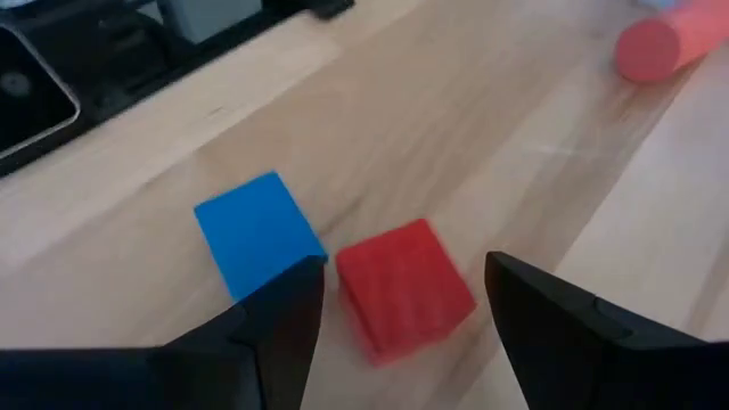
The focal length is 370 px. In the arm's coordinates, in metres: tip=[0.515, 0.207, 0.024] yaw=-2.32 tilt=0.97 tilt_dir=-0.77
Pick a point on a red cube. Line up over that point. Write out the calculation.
Red cube: pixel (406, 284)
Spot straight below the gripper: (401, 270)
Gap right in the image ≈ 0.000 m
Gap up in the image ≈ -0.008 m
Image right, in the arm's axes = (cos(yaw), sin(yaw)) = (cos(-2.32), sin(-2.32)) = (-0.681, -0.732)
Image up, in the arm's axes = (-sin(yaw), cos(yaw)) = (0.732, -0.681)
Move = gap right × image right + gap up × image up = 0.000 × (-0.681, -0.732) + (-0.008) × (0.732, -0.681) = (-0.006, 0.005) m
Goal = tip + move = (0.515, 0.207) + (-0.006, 0.005) = (0.509, 0.212) m
Distance to move = √((-0.006)² + 0.005²) = 0.008 m
Lined up to begin with (within 0.02 m)? 0.008 < 0.02, so yes
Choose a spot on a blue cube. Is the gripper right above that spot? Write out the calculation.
Blue cube: pixel (261, 232)
Spot straight below the gripper: (401, 270)
Gap right in the image ≈ -0.043 m
Gap up in the image ≈ 0.011 m
Image right, in the arm's axes = (cos(yaw), sin(yaw)) = (cos(-2.32), sin(-2.32)) = (-0.681, -0.732)
Image up, in the arm's axes = (-sin(yaw), cos(yaw)) = (0.732, -0.681)
Move = gap right × image right + gap up × image up = -0.043 × (-0.681, -0.732) + 0.011 × (0.732, -0.681) = (0.037, 0.024) m
Goal = tip + move = (0.515, 0.207) + (0.037, 0.024) = (0.552, 0.231) m
Distance to move = √(0.037² + 0.024²) = 0.044 m
Lined up (within 0.02 m)? 0.044 ≥ 0.02, so no
